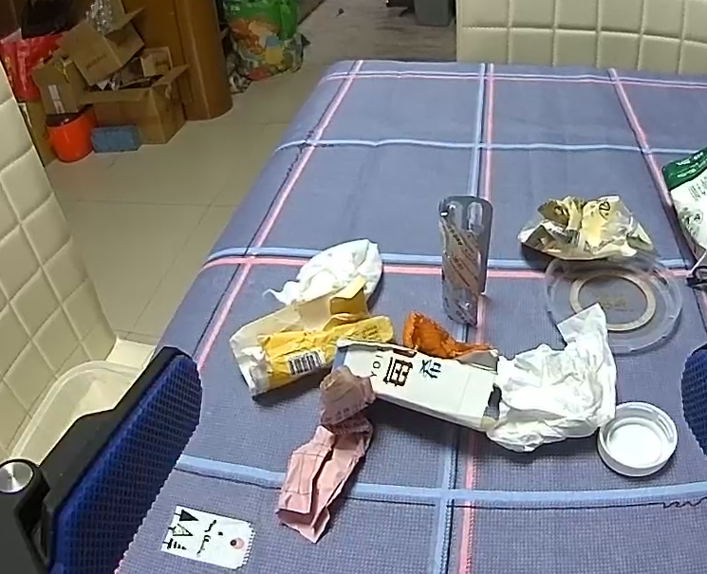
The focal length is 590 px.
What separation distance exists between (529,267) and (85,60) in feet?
7.241

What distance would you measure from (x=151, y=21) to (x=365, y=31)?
1.361m

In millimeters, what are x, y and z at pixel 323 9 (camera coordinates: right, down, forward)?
(-237, -1776, 3501)

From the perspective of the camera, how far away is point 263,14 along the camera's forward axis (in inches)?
97.50

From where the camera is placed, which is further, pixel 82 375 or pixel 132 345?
pixel 132 345

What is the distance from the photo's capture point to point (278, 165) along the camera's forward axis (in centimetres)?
50.9

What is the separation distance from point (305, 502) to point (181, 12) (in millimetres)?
2266

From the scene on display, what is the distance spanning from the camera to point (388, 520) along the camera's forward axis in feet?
0.845

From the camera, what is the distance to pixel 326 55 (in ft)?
9.318

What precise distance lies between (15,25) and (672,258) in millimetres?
2689

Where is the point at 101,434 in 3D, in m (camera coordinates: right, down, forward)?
(-0.041, 0.024, 0.086)

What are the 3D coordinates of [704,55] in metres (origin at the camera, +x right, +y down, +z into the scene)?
(0.489, -0.315, 0.667)

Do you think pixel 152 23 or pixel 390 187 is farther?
pixel 152 23

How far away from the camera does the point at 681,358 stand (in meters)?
0.298

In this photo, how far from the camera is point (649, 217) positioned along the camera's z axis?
397 millimetres

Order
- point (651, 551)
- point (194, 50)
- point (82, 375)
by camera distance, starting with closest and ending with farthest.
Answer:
point (651, 551) → point (82, 375) → point (194, 50)

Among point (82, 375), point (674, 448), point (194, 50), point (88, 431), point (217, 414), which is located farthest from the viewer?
point (194, 50)

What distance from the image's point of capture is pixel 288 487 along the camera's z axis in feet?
0.857

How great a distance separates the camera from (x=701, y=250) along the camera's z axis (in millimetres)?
325

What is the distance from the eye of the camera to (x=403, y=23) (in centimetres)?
314.0

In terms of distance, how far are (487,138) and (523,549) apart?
377 mm

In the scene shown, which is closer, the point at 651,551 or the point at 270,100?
the point at 651,551

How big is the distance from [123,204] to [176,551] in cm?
189.5
